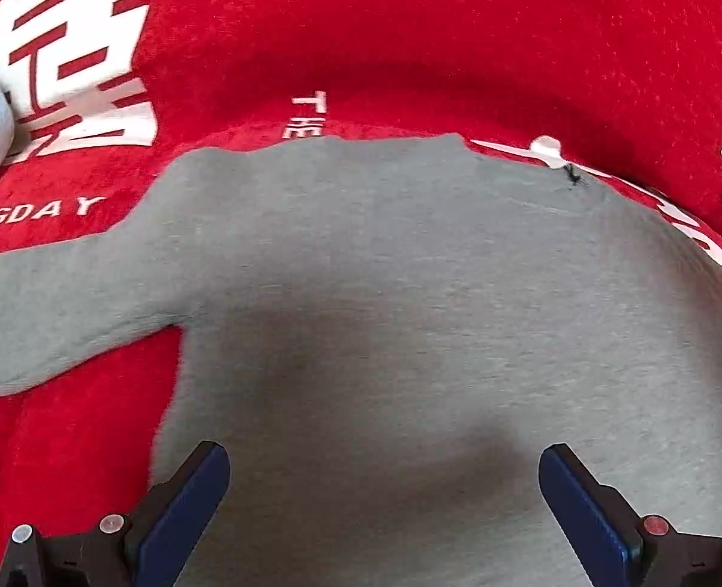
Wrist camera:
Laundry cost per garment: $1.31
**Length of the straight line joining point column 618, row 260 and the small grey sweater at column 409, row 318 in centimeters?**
17.6

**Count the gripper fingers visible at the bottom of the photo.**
Two fingers

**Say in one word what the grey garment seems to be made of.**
Fabric

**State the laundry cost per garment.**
$1.31 per garment

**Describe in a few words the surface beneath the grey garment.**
Red cloth with white printing

